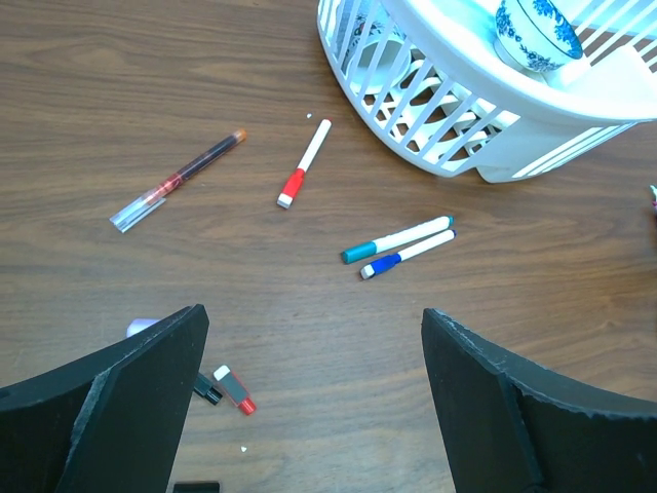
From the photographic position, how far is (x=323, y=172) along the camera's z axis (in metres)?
0.391

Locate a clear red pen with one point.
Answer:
[180, 180]

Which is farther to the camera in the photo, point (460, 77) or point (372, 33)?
point (372, 33)

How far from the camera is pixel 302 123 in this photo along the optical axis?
404 millimetres

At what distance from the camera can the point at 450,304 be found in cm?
37.8

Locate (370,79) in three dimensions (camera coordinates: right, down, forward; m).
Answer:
(0.032, -0.156, 0.365)

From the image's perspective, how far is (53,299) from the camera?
289 mm

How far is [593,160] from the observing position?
1.672ft

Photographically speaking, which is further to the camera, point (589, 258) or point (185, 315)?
point (589, 258)

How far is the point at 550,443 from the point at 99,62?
444 millimetres

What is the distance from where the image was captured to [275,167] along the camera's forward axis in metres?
0.378

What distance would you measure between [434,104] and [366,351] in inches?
8.43

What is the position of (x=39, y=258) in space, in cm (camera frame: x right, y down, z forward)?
(-22.1, 0.6, 29.6)

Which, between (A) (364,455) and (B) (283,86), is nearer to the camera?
(A) (364,455)

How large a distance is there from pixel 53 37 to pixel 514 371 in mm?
461

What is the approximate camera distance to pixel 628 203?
0.499 m

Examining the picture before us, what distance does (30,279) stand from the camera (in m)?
0.289

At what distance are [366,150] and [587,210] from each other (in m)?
0.282
